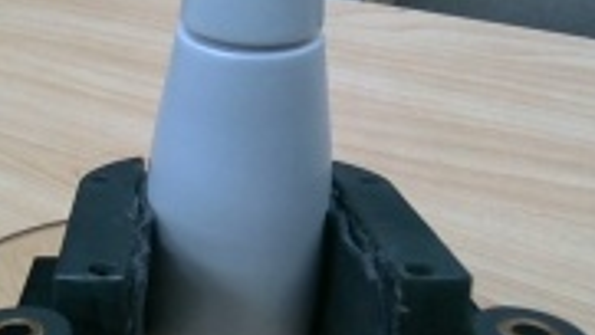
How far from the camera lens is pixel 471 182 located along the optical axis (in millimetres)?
298

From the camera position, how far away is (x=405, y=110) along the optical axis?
0.336 m

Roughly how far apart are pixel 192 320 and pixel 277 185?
0.021 meters

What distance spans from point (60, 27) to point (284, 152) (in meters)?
0.353

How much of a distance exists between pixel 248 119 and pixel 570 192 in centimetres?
23.7

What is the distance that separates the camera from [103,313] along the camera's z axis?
7.2 centimetres

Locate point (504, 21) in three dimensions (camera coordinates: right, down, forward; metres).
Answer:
(0.419, -0.305, 1.596)

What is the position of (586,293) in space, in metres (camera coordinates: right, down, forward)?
(0.093, 0.042, 0.255)

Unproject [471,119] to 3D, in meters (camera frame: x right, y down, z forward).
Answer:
(0.073, -0.021, 0.329)

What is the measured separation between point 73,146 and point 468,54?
19.6 cm

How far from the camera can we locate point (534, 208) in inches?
11.27

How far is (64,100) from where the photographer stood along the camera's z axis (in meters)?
0.343

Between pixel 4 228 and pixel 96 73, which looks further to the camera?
pixel 96 73

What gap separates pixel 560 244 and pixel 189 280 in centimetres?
21.1

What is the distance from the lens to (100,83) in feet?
1.160

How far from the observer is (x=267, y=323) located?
0.302ft

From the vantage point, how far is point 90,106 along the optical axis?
338mm

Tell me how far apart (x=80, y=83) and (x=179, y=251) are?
0.287 metres

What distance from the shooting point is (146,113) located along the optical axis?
13.18 inches
